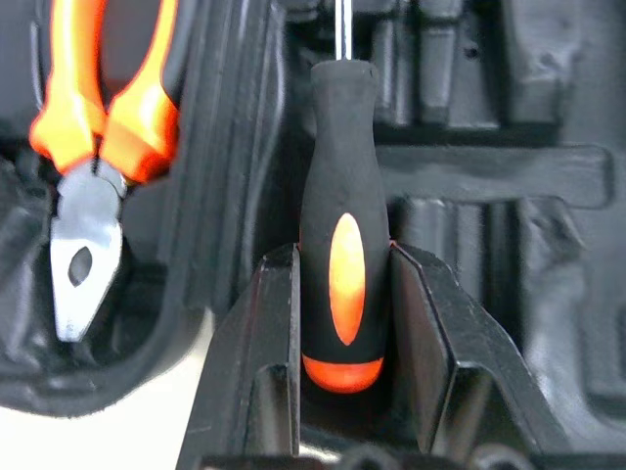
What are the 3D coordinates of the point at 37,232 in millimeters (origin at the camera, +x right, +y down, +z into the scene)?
(-78, -2, 109)

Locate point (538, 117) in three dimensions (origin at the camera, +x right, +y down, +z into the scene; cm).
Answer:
(6.1, -3.3, 10.3)

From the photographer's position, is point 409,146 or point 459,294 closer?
point 459,294

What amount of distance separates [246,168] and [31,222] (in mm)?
66

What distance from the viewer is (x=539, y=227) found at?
0.098 metres

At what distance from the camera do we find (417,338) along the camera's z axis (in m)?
0.070

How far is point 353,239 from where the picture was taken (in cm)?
8.2

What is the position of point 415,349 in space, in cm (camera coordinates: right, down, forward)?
(1.9, 2.0, 7.1)

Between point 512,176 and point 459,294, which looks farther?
point 512,176

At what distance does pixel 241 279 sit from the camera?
0.100 metres

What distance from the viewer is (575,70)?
4.08 inches

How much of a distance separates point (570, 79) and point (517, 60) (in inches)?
0.62

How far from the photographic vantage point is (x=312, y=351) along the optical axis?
0.284 feet

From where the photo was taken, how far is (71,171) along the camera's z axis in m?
0.111

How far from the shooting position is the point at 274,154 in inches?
4.25

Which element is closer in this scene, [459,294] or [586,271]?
[459,294]

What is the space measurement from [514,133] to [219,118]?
0.080 metres

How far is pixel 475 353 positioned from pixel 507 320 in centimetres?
4.4

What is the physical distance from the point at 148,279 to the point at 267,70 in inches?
2.65

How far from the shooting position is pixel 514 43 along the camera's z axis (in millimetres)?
102

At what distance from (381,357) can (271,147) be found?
62 millimetres
